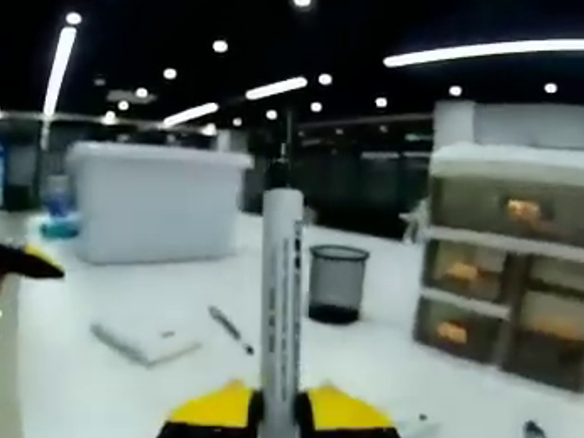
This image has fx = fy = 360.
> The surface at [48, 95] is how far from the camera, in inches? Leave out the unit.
195.4
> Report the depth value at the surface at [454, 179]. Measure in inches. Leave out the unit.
13.8
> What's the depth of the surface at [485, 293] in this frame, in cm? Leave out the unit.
32.3
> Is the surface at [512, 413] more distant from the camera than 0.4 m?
no
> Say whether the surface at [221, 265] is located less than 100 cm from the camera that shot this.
yes
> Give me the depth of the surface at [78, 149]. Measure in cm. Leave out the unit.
59.5
